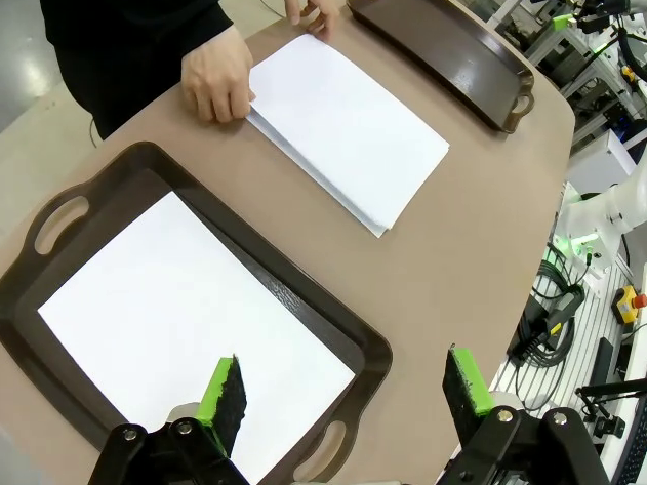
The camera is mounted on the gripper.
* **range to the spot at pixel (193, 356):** 14.0 in
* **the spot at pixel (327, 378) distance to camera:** 15.4 in
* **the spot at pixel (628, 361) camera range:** 29.0 in
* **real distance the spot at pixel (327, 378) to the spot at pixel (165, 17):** 17.8 in
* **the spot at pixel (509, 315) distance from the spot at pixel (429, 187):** 9.0 in
